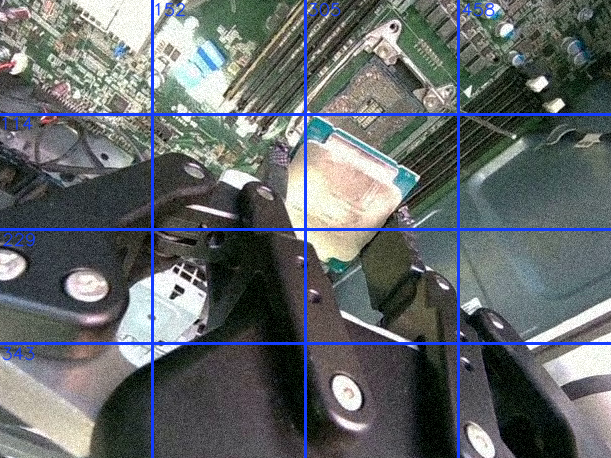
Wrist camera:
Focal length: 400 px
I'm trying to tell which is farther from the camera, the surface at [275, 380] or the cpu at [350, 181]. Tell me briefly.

The more distant is the cpu at [350, 181].

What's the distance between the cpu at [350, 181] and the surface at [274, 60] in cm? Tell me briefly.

Looks like 14.7 centimeters.

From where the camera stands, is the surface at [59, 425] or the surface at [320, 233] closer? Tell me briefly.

The surface at [59, 425] is closest.

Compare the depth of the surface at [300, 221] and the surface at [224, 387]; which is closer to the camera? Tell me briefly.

I'd say the surface at [224, 387].

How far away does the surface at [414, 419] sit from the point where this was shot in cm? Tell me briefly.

Estimated at 7.3 centimeters.

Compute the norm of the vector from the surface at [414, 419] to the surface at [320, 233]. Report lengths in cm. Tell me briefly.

They're about 8.7 centimeters apart.

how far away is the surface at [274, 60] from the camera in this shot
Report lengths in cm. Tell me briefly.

25.0 centimeters or so.

